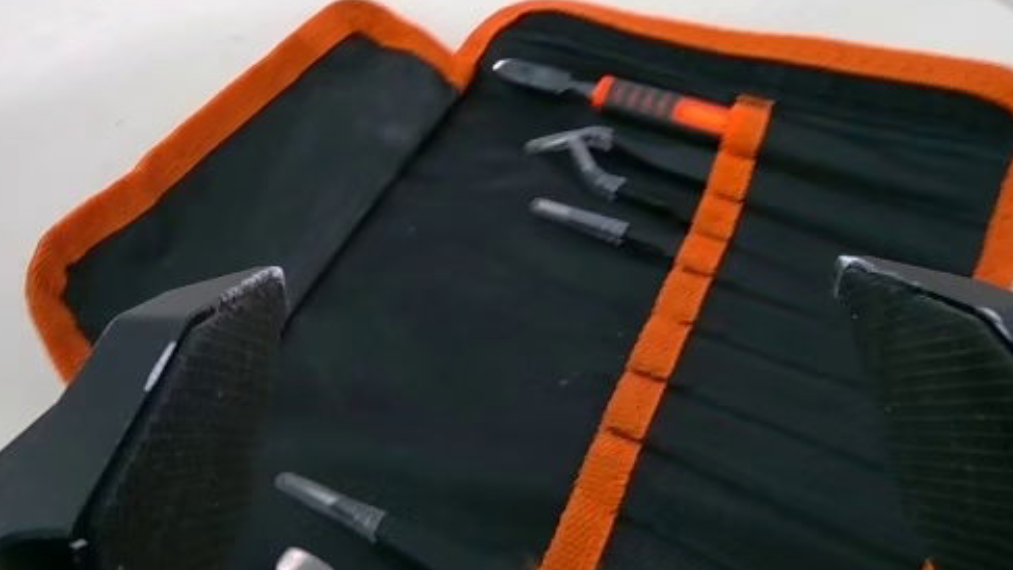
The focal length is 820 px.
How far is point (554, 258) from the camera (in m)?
0.203
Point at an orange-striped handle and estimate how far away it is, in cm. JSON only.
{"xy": [654, 105], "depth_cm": 23.0}
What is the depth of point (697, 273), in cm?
19.5
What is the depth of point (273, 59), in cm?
23.7
